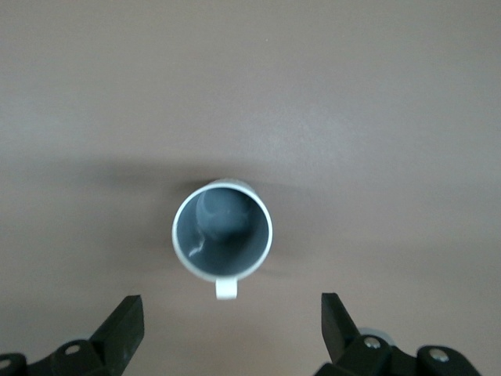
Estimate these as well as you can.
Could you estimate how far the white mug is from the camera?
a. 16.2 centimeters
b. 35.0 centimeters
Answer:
b
